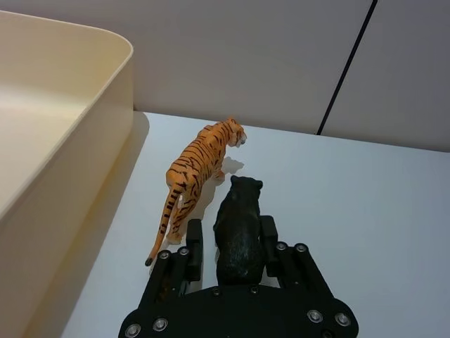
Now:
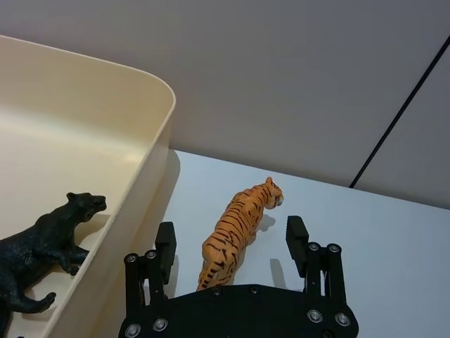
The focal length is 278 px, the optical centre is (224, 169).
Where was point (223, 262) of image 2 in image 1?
[185, 183]
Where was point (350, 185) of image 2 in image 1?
[317, 132]
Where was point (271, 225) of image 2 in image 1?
[239, 168]
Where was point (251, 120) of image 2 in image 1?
[213, 73]
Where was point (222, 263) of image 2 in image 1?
[184, 184]
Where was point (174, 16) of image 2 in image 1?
out of view
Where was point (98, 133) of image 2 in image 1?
[64, 98]
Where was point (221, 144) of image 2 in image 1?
[188, 102]
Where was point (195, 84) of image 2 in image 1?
[155, 40]
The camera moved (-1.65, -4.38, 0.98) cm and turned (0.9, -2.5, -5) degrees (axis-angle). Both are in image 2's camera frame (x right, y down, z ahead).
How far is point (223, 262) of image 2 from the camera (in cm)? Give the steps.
Match in image 1: (185, 183)
Lens distortion: small
Without the rotation = (185, 183) rotated by (-0.9, 2.5, 5) degrees = (196, 184)
Parallax in y = 184 - 262 = -78 px
Pixels from centre = 184 - 169 = 15 px
Depth = (focal length * move down - pixels from centre * move ahead) / parallax = (278 * (-4.38) - 15 * 0.98) / (-78) = (-1217.64 - 14.7) / (-78) = -1232.34 / (-78) = 15.8 cm
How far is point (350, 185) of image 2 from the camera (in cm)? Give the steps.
Match in image 1: (317, 132)
Lens distortion: small
Without the rotation = (317, 132) rotated by (-0.9, 2.5, 5) degrees = (333, 145)
Parallax in y = 145 - 185 = -40 px
Pixels from centre = 145 - 169 = -24 px
Depth = (focal length * move down - pixels from centre * move ahead) / parallax = (278 * (-4.38) - (-24) * 0.98) / (-40) = (-1217.64 - (-23.52)) / (-40) = -1194.12 / (-40) = 29.9 cm
